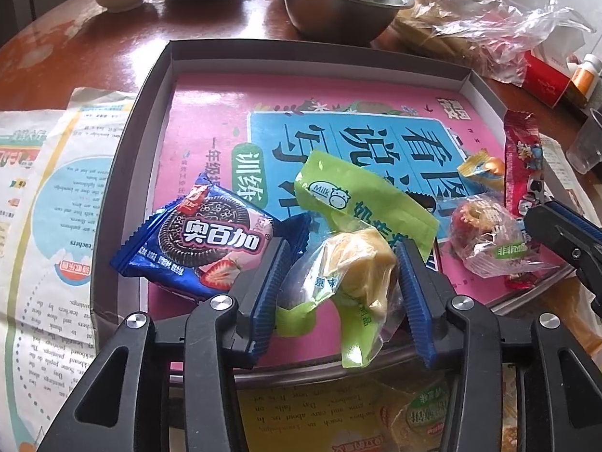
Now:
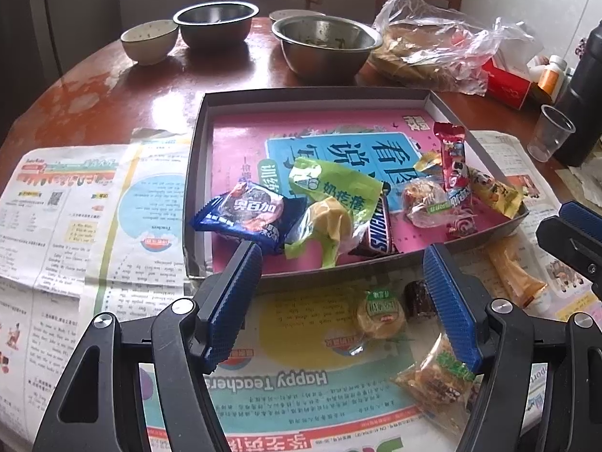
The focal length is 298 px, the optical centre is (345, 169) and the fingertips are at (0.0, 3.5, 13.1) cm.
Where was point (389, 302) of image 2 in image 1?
[440, 403]
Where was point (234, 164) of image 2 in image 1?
[197, 148]
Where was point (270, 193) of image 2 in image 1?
[249, 211]
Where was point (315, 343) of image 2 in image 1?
out of view
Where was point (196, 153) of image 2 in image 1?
[139, 127]
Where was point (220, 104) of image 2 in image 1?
[189, 57]
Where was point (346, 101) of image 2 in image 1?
[365, 68]
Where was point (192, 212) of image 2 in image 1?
[116, 239]
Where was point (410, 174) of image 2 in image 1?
[454, 182]
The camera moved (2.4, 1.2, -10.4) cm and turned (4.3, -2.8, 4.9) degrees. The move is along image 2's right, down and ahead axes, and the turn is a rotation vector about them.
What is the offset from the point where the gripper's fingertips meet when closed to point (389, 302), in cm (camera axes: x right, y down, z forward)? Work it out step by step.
Match in image 1: (440, 403)
Lens distortion: too large to triangulate
Estimated depth ≈ 18.8 cm
Right of the camera ≈ 3.0 cm
Down from the camera ≈ 9.1 cm
From the fingertips = (right, down, depth) - fingertips = (3.0, 9.1, 18.8) - (0.0, 3.5, 13.1) = (3.0, 5.6, 5.7) cm
Would closing now pinch that exact spot? no
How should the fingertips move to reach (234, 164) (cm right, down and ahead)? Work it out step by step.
Match in image 1: (197, 148)
Lens distortion: too large to triangulate
Estimated depth ≈ 27.5 cm
Right of the camera ≈ -10.8 cm
Down from the camera ≈ -0.4 cm
From the fingertips = (right, down, depth) - fingertips = (-10.8, -0.4, 27.5) - (0.0, 3.5, 13.1) = (-10.8, -3.9, 14.4) cm
Would closing now pinch that exact spot? no
